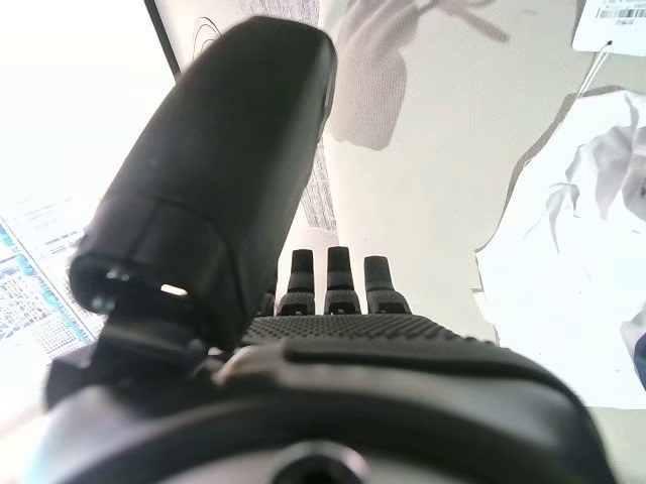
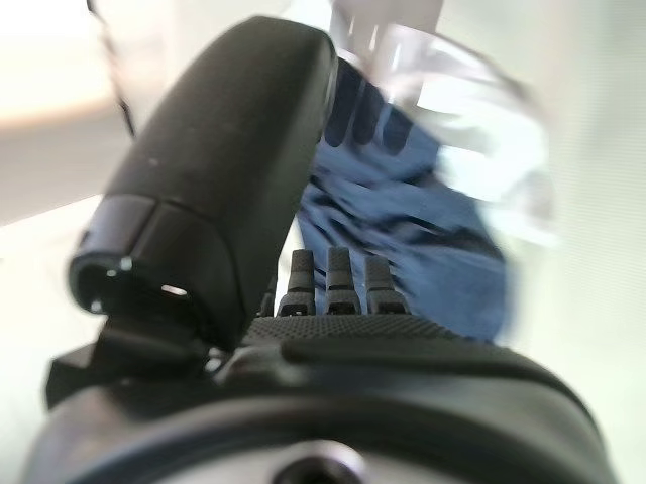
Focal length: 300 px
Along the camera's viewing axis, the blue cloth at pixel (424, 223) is 329 millimeters out.
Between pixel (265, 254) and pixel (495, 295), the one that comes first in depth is pixel (265, 254).
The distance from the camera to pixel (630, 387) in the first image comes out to 288 millimeters.
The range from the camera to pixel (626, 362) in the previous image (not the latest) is 284 millimeters.
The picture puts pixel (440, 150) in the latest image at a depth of 296 millimeters.
